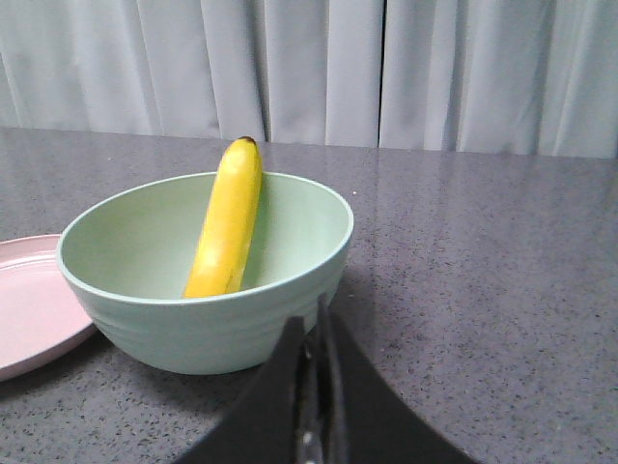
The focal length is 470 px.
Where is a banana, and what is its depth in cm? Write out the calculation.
Location: (224, 244)
Opposite edges: (206, 214), (253, 227)
Size in pixels = √((253 − 206)² + (227 − 214)²) = 49 px
Actual size ≈ 3.8 cm
Depth = focal length × actual size / size in pixels = 470 × 3.8 / 49 = 36.4 cm
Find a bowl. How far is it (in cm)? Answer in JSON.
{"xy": [126, 253], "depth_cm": 38.7}
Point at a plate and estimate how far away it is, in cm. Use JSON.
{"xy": [45, 323], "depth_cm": 38.9}
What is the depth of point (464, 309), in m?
0.396
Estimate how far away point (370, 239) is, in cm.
51.3
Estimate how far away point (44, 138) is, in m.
0.895
